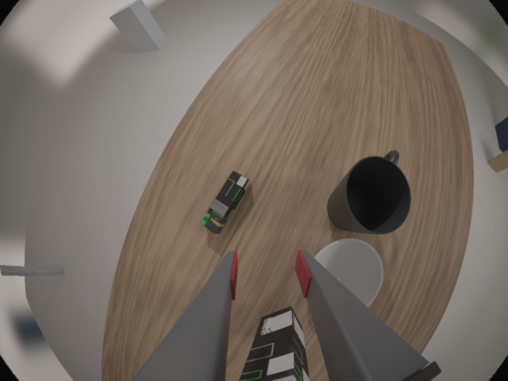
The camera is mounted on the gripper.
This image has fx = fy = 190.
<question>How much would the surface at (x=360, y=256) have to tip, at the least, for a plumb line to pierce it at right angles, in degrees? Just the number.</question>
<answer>42</answer>
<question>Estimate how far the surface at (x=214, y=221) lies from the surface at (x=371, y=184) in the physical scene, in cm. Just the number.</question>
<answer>20.7</answer>
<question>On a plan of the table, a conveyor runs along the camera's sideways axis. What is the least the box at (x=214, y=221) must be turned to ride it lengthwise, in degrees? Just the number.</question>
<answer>58</answer>
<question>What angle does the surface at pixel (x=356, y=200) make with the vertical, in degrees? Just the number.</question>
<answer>90</answer>
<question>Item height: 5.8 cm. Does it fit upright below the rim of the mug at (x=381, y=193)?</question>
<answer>yes</answer>
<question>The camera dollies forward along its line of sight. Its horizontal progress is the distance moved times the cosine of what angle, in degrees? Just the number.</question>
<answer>74</answer>
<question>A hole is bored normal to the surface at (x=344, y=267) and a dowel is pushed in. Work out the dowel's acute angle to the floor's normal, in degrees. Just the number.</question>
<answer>0</answer>
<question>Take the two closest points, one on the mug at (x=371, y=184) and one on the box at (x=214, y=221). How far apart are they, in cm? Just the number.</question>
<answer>10.8</answer>
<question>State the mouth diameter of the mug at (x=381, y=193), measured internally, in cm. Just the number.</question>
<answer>7.0</answer>
